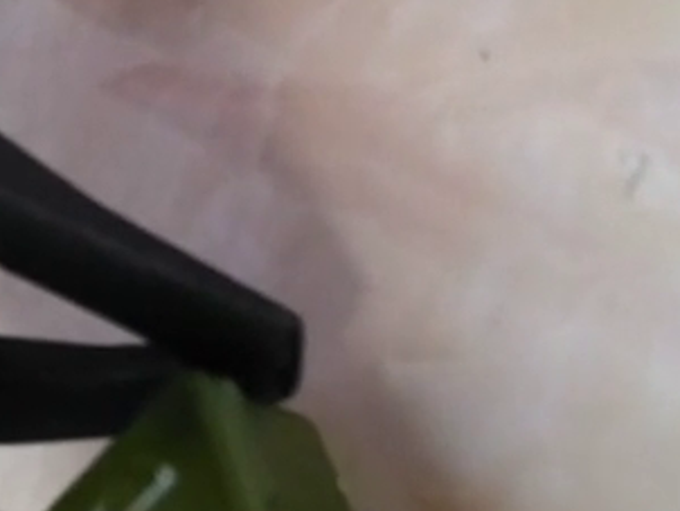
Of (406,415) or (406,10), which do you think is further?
(406,10)

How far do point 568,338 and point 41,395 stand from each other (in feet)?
0.262

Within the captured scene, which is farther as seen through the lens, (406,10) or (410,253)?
(406,10)

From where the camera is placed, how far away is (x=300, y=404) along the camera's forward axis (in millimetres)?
168

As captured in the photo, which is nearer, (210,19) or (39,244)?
(39,244)

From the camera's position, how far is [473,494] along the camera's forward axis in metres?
0.140

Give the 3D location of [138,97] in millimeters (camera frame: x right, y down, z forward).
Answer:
(-42, -33, 239)

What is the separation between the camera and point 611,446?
0.128 m

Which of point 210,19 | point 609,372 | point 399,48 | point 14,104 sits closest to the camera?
point 609,372

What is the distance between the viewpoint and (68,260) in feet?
0.486

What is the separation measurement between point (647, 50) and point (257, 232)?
0.241 ft

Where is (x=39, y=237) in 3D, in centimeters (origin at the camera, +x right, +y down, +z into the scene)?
(-3.9, -0.3, 14.7)

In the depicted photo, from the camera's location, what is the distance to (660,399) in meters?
0.126

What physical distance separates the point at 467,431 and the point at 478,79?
0.173ft

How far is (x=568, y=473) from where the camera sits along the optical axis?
0.430 feet

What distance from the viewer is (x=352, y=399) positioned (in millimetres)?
161

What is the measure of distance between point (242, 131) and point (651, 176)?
0.088 meters

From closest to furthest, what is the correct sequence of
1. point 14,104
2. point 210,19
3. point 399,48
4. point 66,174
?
1. point 399,48
2. point 210,19
3. point 66,174
4. point 14,104

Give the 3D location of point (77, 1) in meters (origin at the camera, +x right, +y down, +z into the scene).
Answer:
(-0.065, -0.064, 0.280)

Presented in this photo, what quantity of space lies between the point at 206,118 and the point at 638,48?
9.4 cm

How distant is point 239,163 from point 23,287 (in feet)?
0.232

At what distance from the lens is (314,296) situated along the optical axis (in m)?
0.175

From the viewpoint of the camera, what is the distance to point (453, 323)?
153 millimetres
